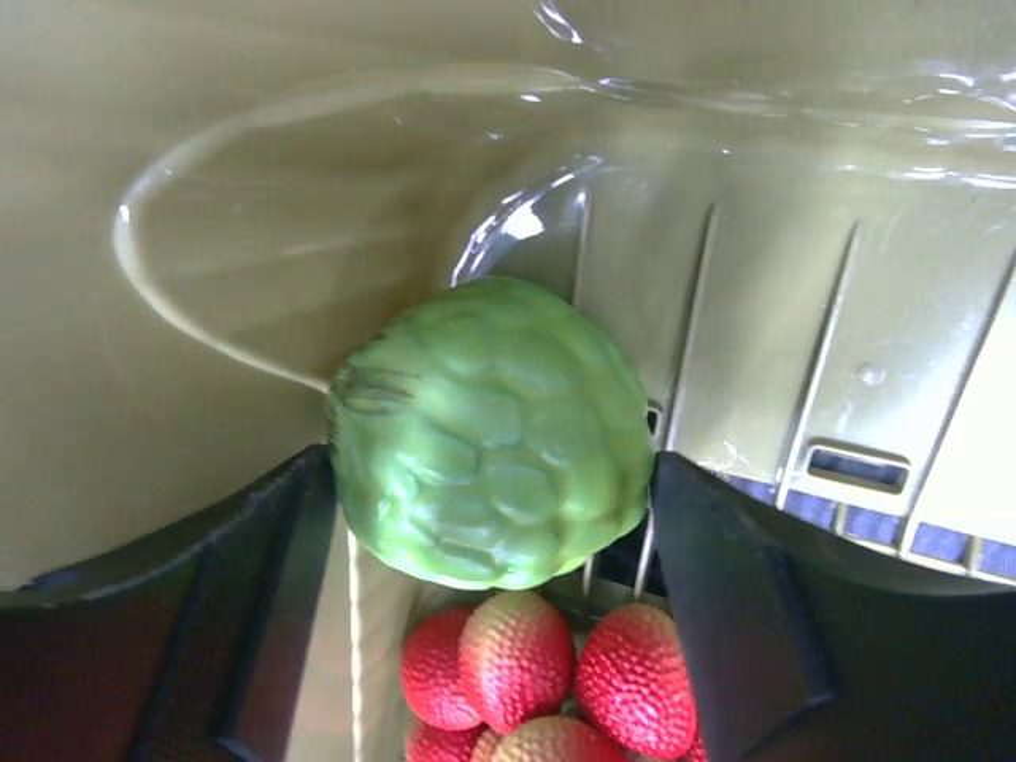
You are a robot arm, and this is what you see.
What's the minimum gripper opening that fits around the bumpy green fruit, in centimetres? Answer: 6.7 cm.
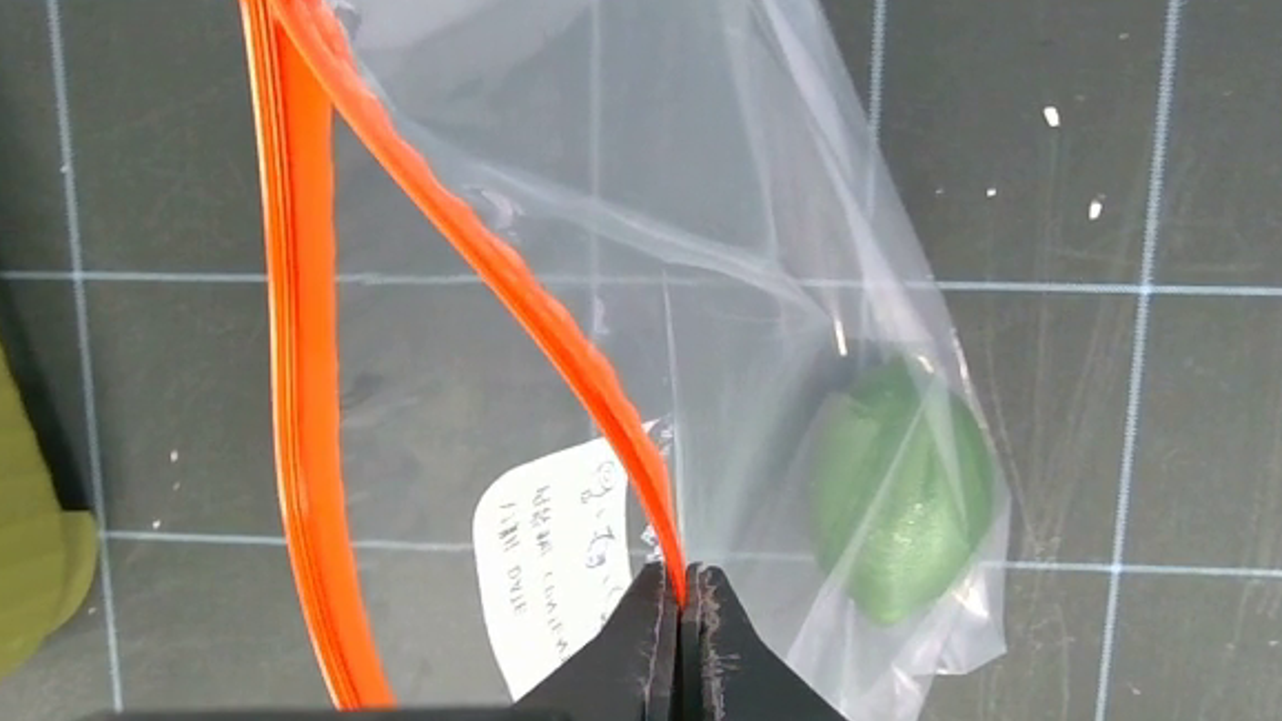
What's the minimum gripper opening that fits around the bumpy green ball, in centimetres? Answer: 7.1 cm.
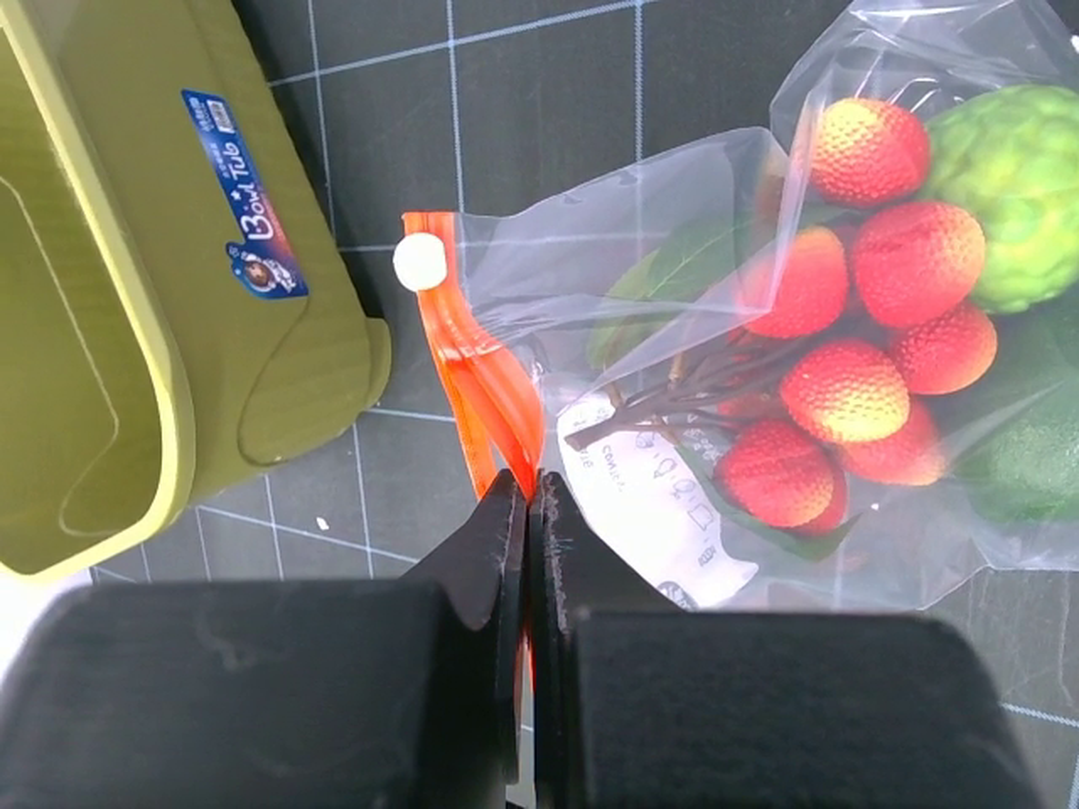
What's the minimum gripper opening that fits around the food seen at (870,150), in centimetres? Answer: 4.4 cm.
